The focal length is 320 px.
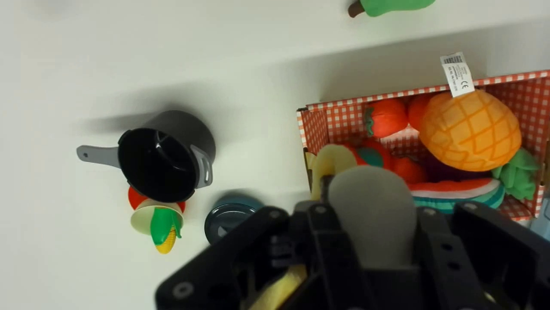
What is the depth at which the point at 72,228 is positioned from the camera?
1.967 feet

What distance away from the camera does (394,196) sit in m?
0.132

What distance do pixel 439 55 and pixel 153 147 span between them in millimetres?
427

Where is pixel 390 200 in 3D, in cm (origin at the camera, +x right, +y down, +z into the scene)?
(4.7, 1.9, 13.0)

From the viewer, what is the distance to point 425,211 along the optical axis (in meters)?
0.126

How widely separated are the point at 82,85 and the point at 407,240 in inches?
20.51

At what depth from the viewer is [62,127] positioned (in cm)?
51.2

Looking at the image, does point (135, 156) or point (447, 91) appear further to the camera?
point (135, 156)

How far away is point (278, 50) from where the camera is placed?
42.9 cm

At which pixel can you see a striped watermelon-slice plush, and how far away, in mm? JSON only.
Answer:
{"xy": [457, 193], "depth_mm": 364}

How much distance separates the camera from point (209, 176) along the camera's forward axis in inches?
16.33

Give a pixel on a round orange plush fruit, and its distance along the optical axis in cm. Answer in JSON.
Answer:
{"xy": [473, 129], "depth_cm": 31.4}

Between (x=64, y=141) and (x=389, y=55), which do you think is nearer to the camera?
(x=389, y=55)

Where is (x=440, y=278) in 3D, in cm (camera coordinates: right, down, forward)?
(4.2, 3.2, 8.1)

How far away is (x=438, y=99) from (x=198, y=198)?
39.0 cm

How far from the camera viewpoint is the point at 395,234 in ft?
0.371

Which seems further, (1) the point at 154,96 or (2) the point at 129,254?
(2) the point at 129,254

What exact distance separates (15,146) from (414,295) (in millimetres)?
661

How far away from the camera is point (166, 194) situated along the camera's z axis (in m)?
0.452
